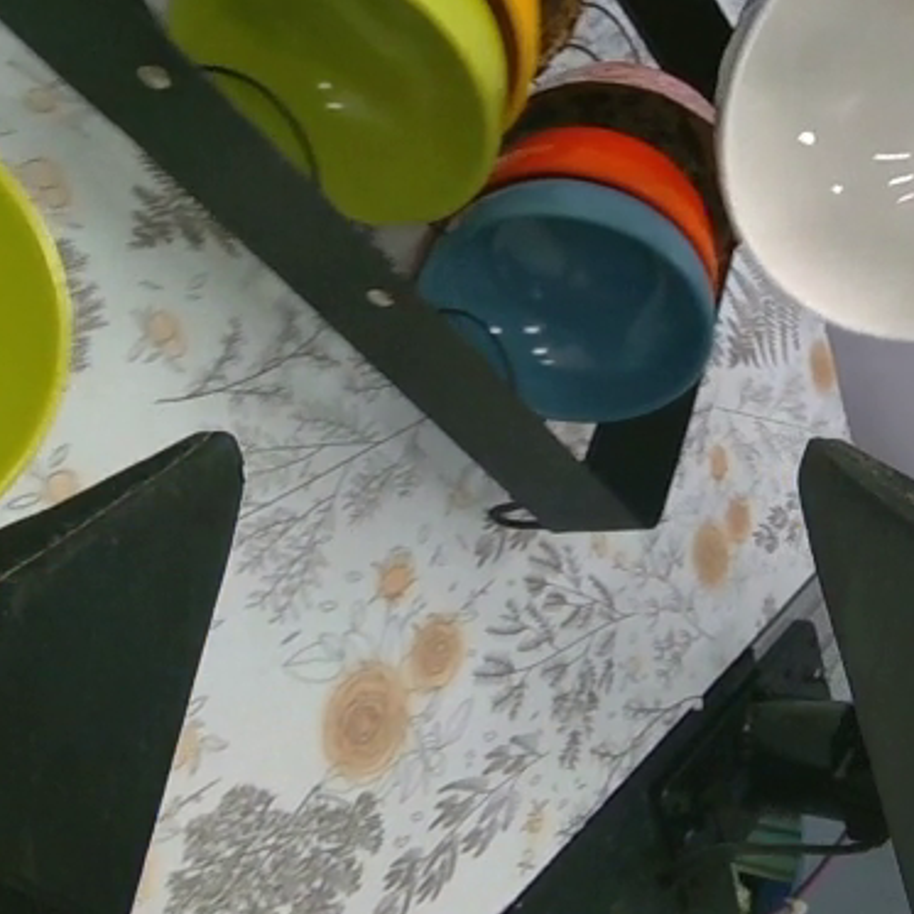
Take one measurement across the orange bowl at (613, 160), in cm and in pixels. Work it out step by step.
True span ≈ 8.4 cm
Edges: (515, 143), (715, 230)
Apparent span = sqrt((715 - 515)^2 + (230 - 143)^2) = 218 px
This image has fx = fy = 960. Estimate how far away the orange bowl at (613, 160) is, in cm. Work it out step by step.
Depth = focal length * true span / apparent span = 960 * 8.4 / 218 = 37.0 cm
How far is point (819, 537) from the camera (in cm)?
14.3
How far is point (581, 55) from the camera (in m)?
0.530
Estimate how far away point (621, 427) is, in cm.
43.4
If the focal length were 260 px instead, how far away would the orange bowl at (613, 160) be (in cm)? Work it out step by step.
Depth = focal length * true span / apparent span = 260 * 8.4 / 218 = 10.0 cm
